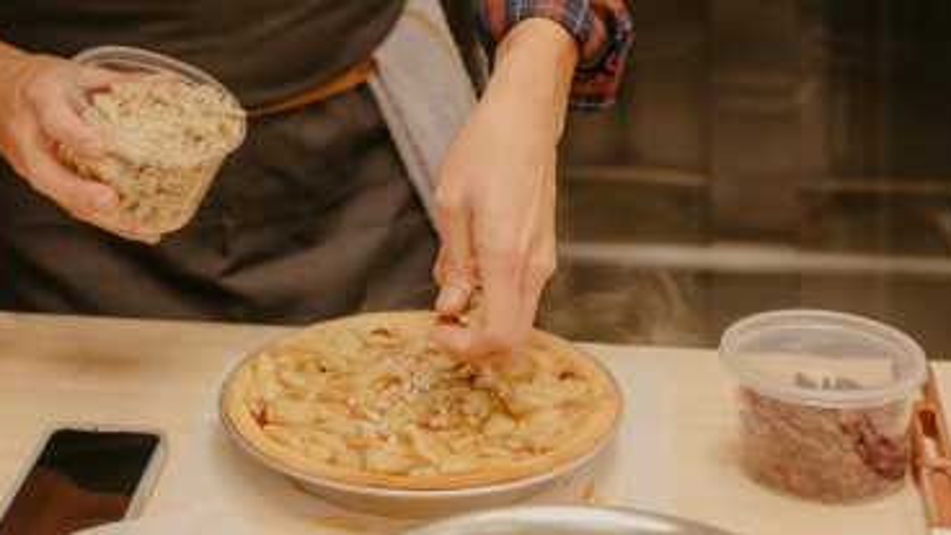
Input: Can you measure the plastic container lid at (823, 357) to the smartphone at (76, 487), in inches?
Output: Estimated: 17.4 in.
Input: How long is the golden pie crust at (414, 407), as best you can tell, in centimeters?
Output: Roughly 22.2 cm at its longest.
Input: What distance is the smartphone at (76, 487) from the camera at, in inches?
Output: Somewhere near 56.6 in.
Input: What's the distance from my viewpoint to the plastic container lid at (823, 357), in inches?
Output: I'd say 59.9 in.
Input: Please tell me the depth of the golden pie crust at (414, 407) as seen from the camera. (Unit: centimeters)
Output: The camera is 146.3 cm from the golden pie crust at (414, 407).
